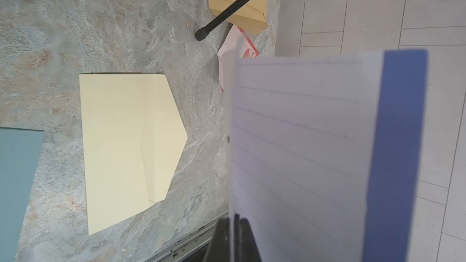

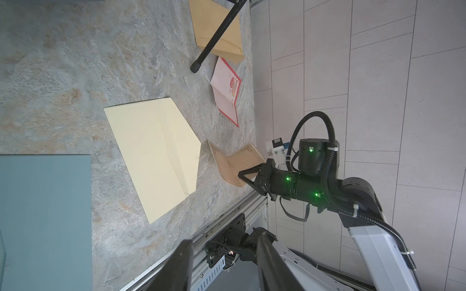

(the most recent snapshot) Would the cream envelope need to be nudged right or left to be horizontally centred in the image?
right
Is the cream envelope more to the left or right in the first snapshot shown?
left
